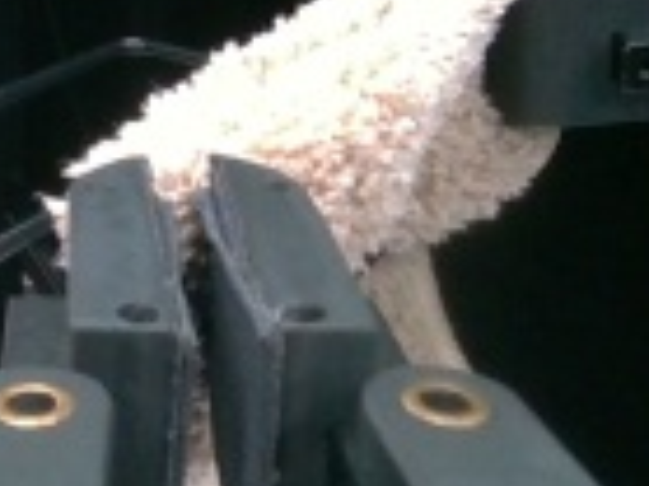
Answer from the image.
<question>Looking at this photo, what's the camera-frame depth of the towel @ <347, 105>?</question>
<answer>Estimated at 146 mm.</answer>
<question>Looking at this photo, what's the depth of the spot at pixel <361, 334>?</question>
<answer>Estimated at 80 mm.</answer>
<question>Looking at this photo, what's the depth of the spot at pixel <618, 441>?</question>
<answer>Estimated at 1295 mm.</answer>
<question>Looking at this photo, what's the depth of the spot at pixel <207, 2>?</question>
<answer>Estimated at 1284 mm.</answer>
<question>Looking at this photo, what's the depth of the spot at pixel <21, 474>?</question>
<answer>Estimated at 61 mm.</answer>
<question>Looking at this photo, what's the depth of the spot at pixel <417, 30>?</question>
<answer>Estimated at 164 mm.</answer>
